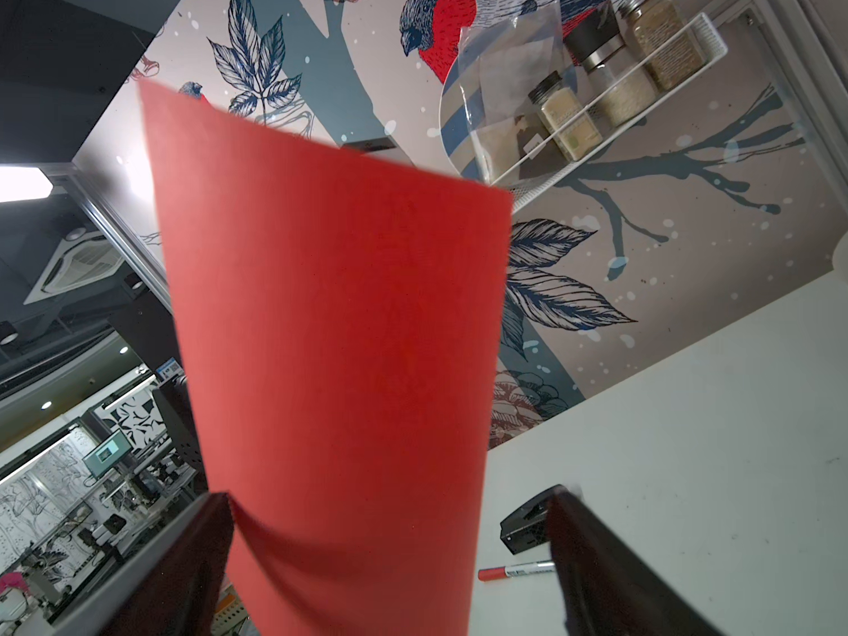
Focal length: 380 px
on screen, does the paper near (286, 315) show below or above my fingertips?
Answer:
above
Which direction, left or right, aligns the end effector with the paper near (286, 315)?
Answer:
left
